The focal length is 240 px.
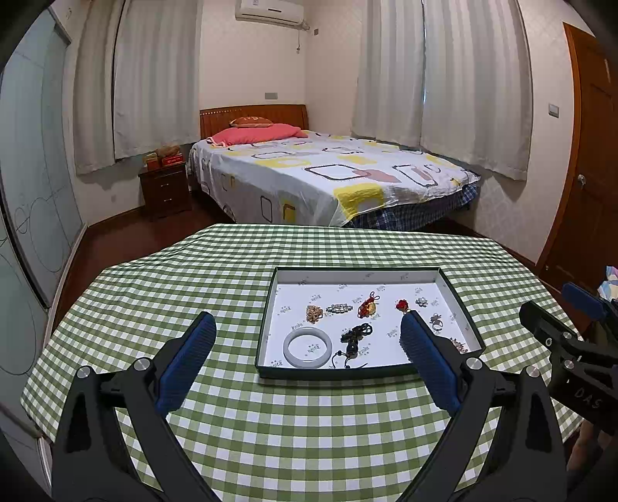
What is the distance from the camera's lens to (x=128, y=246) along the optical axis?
148.0 centimetres

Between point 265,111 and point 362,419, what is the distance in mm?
2857

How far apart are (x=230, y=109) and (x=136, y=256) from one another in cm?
176.2

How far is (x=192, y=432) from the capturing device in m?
0.20

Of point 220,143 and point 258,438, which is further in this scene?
point 220,143

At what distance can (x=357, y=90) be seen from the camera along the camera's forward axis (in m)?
1.93

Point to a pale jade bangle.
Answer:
(307,346)

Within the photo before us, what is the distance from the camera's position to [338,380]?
10.84 inches

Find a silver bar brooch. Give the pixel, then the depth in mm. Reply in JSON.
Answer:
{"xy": [339, 308], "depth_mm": 388}

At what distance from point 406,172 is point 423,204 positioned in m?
0.20

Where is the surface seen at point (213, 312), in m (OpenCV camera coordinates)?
(-0.165, 0.108, 0.376)

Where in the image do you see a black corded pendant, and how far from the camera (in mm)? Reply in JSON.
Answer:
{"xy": [355, 336], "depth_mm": 325}

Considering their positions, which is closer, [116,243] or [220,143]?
[116,243]

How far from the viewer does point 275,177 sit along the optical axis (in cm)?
90.9

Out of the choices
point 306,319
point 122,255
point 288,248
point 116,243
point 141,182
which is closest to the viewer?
point 306,319

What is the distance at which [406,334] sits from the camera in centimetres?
10.2

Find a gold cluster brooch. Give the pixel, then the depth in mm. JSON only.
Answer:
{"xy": [314, 313], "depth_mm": 378}

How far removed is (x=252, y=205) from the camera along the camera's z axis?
112.5cm

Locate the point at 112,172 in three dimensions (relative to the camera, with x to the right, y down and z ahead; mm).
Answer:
(-1918, -755, 1636)

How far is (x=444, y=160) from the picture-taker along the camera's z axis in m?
1.48

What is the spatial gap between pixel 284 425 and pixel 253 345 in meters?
0.13
